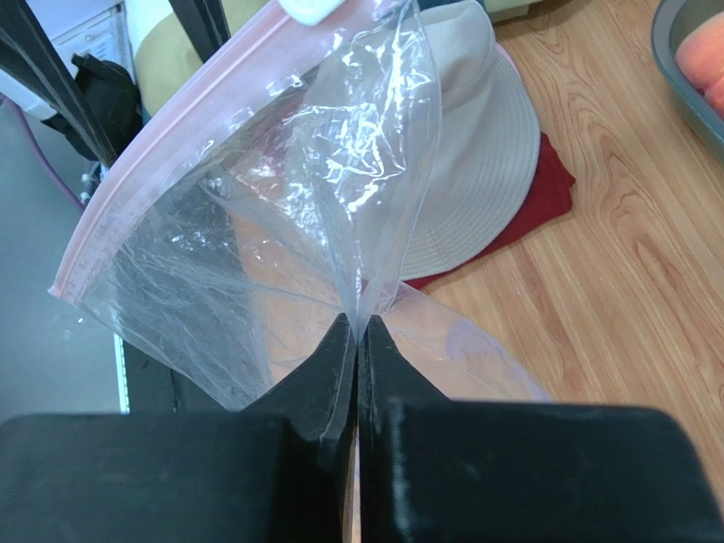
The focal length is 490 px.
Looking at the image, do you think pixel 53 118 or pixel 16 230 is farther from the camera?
pixel 16 230

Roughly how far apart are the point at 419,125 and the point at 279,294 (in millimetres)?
85

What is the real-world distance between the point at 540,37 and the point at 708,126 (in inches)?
8.21

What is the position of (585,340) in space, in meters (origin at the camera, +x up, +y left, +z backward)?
(-0.057, -0.184, -0.400)

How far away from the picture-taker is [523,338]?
1.364 ft

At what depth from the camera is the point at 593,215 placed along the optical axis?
1.407 ft

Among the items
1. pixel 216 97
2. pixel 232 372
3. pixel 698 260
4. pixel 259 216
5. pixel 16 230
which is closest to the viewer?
pixel 216 97

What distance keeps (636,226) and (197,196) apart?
37.9 cm

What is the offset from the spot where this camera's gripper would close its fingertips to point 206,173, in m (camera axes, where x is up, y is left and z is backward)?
(0.051, 0.053, -0.021)

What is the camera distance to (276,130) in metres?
0.166

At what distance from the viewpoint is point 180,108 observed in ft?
0.514

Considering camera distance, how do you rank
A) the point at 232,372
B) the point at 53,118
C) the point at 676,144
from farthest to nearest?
the point at 53,118 > the point at 676,144 > the point at 232,372

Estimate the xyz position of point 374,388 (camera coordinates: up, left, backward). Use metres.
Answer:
(-0.021, -0.002, -0.090)

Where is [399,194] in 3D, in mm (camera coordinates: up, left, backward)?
(28, -13, -175)

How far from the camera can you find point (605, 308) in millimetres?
403

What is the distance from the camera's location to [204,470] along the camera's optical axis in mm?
32

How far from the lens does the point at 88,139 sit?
16.3 cm

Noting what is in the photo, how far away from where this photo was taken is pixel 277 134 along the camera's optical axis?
16.7cm

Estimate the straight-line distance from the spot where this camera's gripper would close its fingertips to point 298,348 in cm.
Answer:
6.8

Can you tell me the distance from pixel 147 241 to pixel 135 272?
0.051 ft

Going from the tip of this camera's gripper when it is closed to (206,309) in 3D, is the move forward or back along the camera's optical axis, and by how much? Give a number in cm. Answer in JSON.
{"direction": "forward", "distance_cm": 5.0}

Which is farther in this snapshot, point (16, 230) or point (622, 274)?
point (16, 230)

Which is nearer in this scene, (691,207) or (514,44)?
(691,207)

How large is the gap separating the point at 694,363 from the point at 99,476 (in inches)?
17.34

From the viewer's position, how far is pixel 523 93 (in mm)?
451

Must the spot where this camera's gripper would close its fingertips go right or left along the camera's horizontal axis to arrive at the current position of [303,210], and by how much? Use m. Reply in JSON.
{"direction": "left", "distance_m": 0.019}

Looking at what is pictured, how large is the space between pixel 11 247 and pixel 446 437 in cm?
77.3
